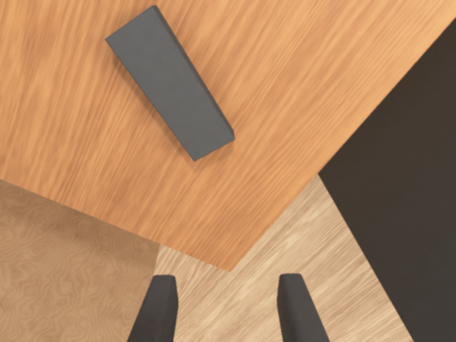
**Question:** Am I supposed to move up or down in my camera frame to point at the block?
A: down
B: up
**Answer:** B

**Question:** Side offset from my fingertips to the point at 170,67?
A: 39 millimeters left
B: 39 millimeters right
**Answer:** A

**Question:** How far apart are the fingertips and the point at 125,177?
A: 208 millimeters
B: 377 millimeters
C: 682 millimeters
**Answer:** A

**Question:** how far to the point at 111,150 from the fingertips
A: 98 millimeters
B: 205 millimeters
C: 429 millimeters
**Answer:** B

